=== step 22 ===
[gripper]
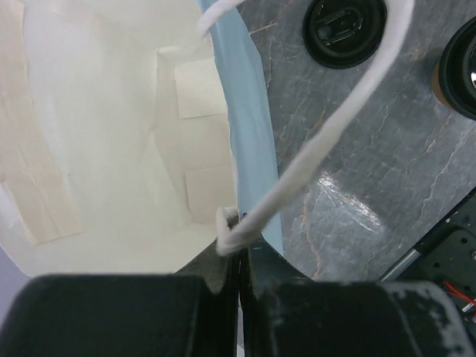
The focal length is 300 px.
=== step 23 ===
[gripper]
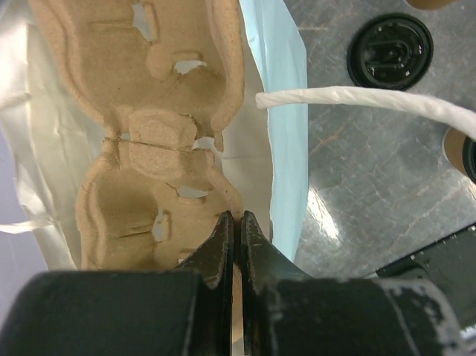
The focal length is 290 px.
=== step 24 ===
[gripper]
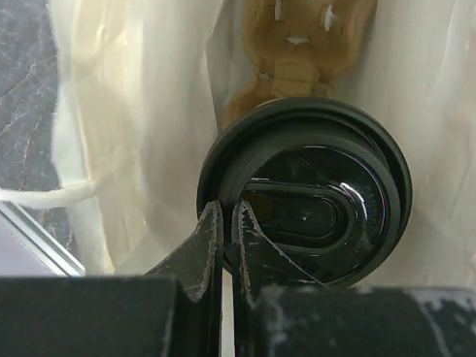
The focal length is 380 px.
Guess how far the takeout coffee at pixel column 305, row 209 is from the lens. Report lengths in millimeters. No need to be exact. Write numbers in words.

one hundred fifty millimetres

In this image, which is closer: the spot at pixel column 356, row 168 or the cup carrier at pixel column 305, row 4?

the spot at pixel column 356, row 168

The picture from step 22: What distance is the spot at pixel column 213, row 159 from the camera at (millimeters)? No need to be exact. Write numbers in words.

three hundred sixty-seven millimetres

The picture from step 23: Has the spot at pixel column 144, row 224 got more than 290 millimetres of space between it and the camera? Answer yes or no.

no

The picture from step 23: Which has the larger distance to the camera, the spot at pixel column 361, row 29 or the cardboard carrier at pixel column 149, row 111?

the spot at pixel column 361, row 29

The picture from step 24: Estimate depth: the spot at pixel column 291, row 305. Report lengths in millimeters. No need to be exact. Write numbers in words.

thirty-three millimetres

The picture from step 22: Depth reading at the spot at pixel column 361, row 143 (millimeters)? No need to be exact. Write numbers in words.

three hundred fifty-two millimetres

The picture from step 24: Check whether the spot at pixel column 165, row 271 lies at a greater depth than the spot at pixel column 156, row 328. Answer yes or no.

yes

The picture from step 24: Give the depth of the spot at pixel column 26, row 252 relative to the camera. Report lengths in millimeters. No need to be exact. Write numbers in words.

four hundred thirty-seven millimetres

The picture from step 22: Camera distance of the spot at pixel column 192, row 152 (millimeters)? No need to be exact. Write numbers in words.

three hundred sixty-three millimetres

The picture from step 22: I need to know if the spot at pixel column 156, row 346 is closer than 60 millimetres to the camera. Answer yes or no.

yes

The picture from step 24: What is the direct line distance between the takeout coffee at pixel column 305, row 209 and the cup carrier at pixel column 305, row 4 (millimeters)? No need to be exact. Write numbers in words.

two hundred forty-eight millimetres

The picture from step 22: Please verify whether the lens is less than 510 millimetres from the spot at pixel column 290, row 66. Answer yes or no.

yes

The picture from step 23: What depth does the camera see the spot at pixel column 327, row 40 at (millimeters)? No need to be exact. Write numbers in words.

three hundred forty-five millimetres

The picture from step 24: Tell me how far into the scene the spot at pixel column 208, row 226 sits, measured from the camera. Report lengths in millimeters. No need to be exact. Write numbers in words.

one hundred thirteen millimetres

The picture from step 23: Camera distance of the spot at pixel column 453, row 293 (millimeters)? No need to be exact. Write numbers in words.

three hundred sixty-four millimetres

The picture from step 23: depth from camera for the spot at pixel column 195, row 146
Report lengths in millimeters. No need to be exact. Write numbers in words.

one hundred thirty-four millimetres

